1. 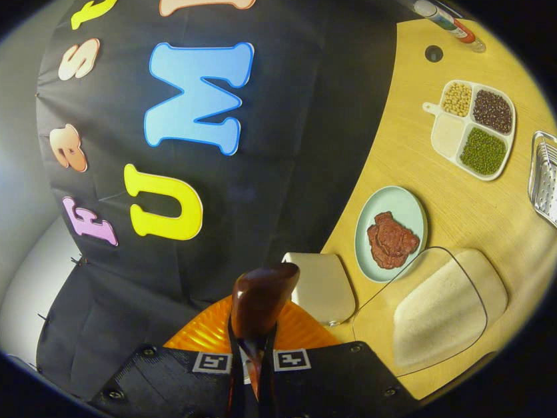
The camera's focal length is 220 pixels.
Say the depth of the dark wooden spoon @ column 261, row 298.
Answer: 8.2 cm.
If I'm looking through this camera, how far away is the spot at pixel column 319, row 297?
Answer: 44.3 cm.
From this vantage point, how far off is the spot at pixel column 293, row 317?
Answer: 10.1 cm.
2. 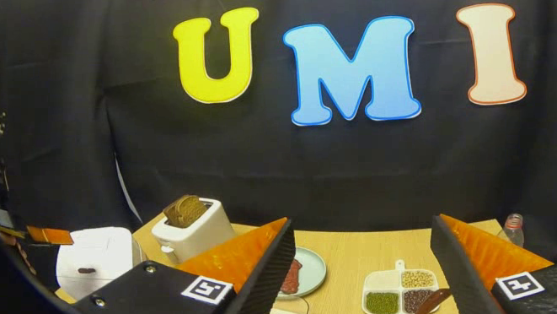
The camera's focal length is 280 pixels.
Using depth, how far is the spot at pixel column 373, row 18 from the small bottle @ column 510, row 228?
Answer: 63.1 cm.
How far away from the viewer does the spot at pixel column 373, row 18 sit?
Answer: 56.8 cm.
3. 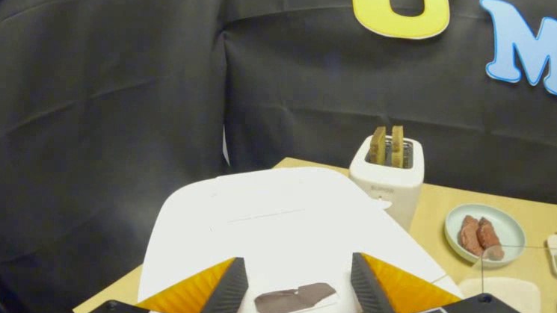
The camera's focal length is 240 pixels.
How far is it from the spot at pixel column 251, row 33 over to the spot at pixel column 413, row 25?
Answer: 56.5 cm.
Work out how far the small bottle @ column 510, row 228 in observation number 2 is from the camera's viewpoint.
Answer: 31.3 cm.
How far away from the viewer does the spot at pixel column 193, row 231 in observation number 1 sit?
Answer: 67.4 cm.
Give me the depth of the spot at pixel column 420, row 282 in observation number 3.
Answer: 9.2 cm.
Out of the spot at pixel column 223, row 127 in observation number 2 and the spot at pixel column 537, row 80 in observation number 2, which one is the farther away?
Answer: The spot at pixel column 223, row 127 in observation number 2.
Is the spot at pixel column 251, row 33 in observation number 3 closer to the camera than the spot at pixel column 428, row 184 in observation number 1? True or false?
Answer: False.
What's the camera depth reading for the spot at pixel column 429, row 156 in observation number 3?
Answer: 64.7 cm.
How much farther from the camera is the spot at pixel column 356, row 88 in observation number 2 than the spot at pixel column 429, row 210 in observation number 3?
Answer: 12.6 cm.
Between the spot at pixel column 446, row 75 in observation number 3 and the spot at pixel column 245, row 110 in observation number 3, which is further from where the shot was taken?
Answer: The spot at pixel column 245, row 110 in observation number 3.
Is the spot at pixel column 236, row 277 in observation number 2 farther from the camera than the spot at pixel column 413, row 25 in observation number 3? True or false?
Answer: False.
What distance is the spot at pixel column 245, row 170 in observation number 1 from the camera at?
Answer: 57.8 cm.
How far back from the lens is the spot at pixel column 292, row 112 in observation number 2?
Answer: 73.3 cm.
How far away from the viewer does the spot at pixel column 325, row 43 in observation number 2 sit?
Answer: 64.0 cm.
